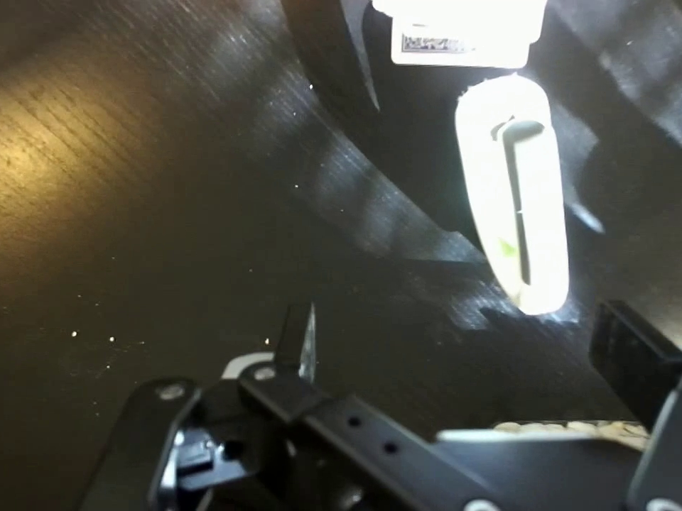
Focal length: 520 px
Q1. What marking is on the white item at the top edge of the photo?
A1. It has a small dark, speckled, code-like rectangle printed on it.

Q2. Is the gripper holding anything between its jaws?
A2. No, its jaws are empty.

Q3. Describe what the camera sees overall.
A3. A black mechanical gripper reaches in from the bottom over a dark surface with patches of light and shadow. A long, rounded white object with a groove lies on the right, brightly lit, with another white item partly visible above it. Some pale, lumpy pieces show at the bottom right, partly hidden behind the gripper.

Q4. How far back from the lens is the point near (540, 191)? (in cm) Just the number.
A4. 20

